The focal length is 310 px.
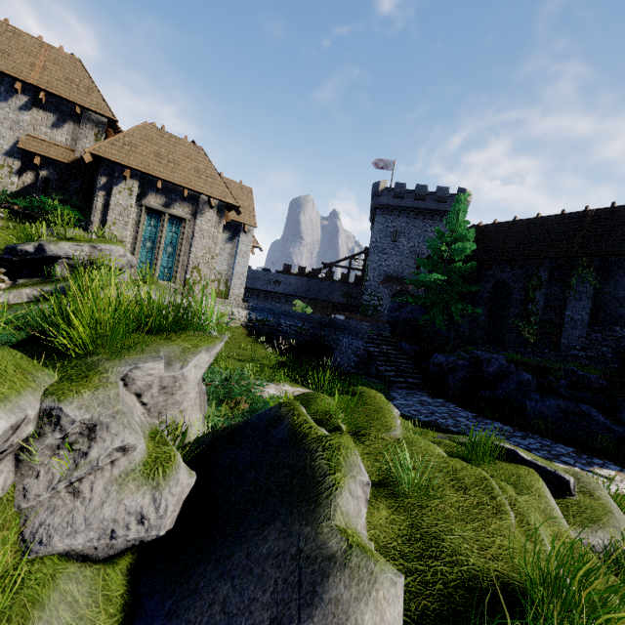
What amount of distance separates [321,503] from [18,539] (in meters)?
2.10

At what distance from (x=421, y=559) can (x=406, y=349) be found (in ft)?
48.2

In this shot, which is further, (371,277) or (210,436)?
(371,277)

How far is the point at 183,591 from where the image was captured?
2207 millimetres

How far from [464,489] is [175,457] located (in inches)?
134

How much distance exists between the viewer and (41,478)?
2322mm

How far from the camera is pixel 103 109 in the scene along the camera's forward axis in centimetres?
1623

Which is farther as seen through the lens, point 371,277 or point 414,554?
point 371,277

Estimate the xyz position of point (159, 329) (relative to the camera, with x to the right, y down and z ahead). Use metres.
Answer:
(-2.00, 0.22, 4.10)

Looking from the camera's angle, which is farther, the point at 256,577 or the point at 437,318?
the point at 437,318

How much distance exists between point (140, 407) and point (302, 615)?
2.29 meters

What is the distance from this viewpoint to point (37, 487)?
7.49 feet

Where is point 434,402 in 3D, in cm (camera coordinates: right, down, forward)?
(463, 344, 1191)

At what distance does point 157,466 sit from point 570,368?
532 inches

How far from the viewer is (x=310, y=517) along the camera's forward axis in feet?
7.25

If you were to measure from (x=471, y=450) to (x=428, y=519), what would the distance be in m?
2.81

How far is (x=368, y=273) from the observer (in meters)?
39.5

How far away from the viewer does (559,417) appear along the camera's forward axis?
9945 millimetres

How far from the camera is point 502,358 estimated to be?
12.5m

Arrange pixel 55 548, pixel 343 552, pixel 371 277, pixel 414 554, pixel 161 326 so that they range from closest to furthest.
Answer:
pixel 343 552 < pixel 55 548 < pixel 414 554 < pixel 161 326 < pixel 371 277

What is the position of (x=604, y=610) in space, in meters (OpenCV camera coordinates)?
(2.00, 2.05, 2.14)

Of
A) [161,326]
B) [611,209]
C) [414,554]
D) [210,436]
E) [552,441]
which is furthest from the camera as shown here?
[611,209]

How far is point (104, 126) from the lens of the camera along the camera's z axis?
16.4 m
